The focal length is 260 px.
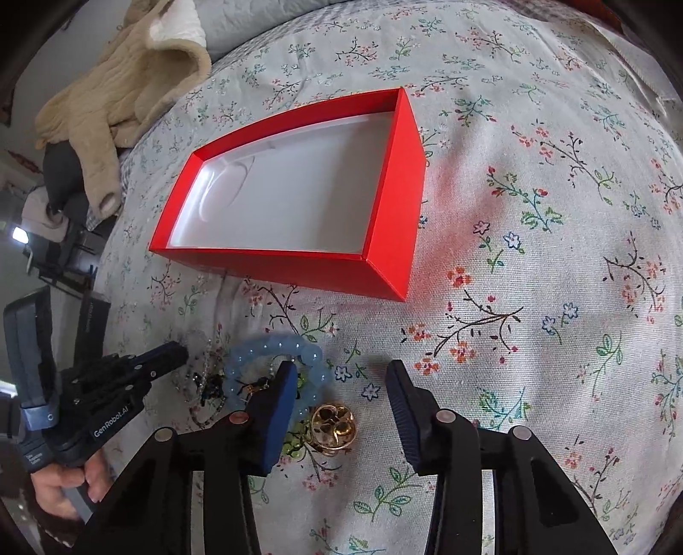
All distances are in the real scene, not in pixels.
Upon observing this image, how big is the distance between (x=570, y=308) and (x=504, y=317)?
38mm

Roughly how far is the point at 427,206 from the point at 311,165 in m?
0.067

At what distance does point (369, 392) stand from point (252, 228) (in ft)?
0.346

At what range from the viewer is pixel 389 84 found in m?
0.177

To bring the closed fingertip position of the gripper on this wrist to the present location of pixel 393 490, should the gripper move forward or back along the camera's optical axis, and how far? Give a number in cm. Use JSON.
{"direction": "back", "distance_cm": 2.6}

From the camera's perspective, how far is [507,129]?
0.396 ft

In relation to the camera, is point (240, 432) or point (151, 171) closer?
point (240, 432)

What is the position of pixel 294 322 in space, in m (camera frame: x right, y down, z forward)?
(-0.027, 0.012, 0.147)

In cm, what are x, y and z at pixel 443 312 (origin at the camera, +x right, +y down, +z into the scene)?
(4.7, 0.6, 11.7)

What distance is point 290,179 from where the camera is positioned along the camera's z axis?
0.128 metres

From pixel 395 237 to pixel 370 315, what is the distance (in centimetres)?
4.7

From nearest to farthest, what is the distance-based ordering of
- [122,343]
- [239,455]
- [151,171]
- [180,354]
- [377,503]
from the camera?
[239,455]
[377,503]
[180,354]
[122,343]
[151,171]

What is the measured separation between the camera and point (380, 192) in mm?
80

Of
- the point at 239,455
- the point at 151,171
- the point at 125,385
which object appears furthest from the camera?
the point at 151,171

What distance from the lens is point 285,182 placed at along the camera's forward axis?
13.0 centimetres

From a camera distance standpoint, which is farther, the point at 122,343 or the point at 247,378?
the point at 122,343

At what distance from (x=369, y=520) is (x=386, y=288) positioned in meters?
0.118

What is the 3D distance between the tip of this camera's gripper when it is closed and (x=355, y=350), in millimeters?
13

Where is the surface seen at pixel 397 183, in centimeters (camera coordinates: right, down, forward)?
(2.1, -4.5, 9.2)

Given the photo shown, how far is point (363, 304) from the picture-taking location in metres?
0.135

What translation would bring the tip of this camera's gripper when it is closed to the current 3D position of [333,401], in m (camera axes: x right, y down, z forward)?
(-0.006, 0.016, 0.001)

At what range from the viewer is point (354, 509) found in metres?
0.105

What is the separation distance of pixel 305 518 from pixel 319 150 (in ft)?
0.672

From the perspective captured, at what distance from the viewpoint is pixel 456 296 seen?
4.57 inches

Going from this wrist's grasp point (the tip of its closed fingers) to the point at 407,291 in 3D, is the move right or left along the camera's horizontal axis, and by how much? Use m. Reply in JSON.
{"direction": "right", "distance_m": 0.030}

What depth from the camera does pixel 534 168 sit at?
4.37 inches

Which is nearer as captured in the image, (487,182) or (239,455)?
(239,455)
